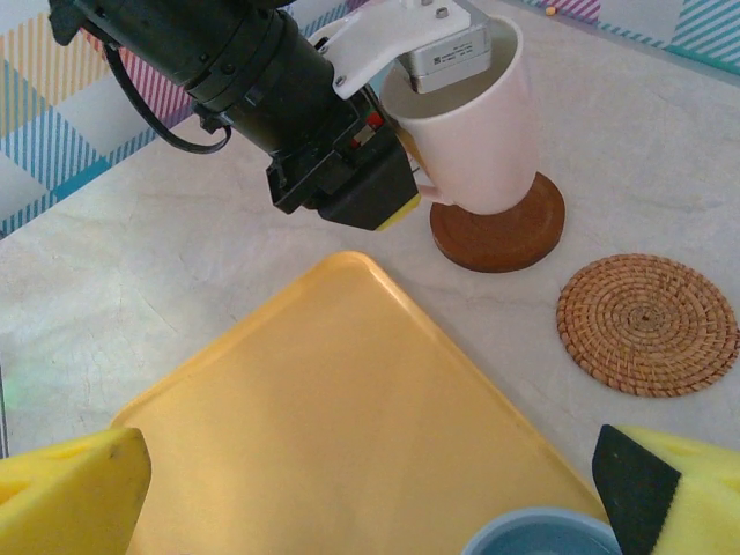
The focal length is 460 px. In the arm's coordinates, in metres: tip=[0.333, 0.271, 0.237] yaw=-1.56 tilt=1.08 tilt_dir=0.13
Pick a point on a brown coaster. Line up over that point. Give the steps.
Brown coaster: pixel (500, 226)
Going straight down, the gripper lands at: (455, 543)
Gap right in the picture ~ 0.064 m
Gap up in the picture ~ 0.224 m
Picture right, in the arm's axes = (cos(yaw), sin(yaw)) = (cos(-1.56), sin(-1.56)) = (0.011, -1.000)
Picture up, in the arm's axes = (-sin(yaw), cos(yaw)) = (1.000, 0.011)
Move = gap right * picture right + gap up * picture up = 0.064 * (0.011, -1.000) + 0.224 * (1.000, 0.011) = (0.225, -0.062) m
Goal = tip + move = (0.333, 0.271) + (0.225, -0.062) = (0.558, 0.209) m
Length of the move = sqrt(0.225**2 + (-0.062)**2) = 0.233 m
Lined up already (within 0.02 m)? 0.233 >= 0.02, so no
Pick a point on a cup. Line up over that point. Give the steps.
Cup: pixel (468, 121)
Going straight down, the gripper lands at: (455, 543)
Gap right in the picture ~ 0.040 m
Gap up in the picture ~ 0.168 m
Picture right, in the arm's axes = (cos(yaw), sin(yaw)) = (cos(-1.56), sin(-1.56)) = (0.011, -1.000)
Picture up, in the arm's axes = (-sin(yaw), cos(yaw)) = (1.000, 0.011)
Move = gap right * picture right + gap up * picture up = 0.040 * (0.011, -1.000) + 0.168 * (1.000, 0.011) = (0.168, -0.038) m
Goal = tip + move = (0.333, 0.271) + (0.168, -0.038) = (0.501, 0.233) m
Length of the move = sqrt(0.168**2 + (-0.038)**2) = 0.172 m
Lined up already (within 0.02 m)? 0.172 >= 0.02, so no
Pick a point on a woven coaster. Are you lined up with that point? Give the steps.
Woven coaster: pixel (648, 325)
Going straight down, the gripper lands at: (455, 543)
Gap right in the picture ~ 0.144 m
Gap up in the picture ~ 0.121 m
Picture right, in the arm's axes = (cos(yaw), sin(yaw)) = (cos(-1.56), sin(-1.56)) = (0.011, -1.000)
Picture up, in the arm's axes = (-sin(yaw), cos(yaw)) = (1.000, 0.011)
Move = gap right * picture right + gap up * picture up = 0.144 * (0.011, -1.000) + 0.121 * (1.000, 0.011) = (0.123, -0.143) m
Goal = tip + move = (0.333, 0.271) + (0.123, -0.143) = (0.456, 0.128) m
Length of the move = sqrt(0.123**2 + (-0.143)**2) = 0.189 m
Lined up (within 0.02 m)? 0.189 >= 0.02, so no
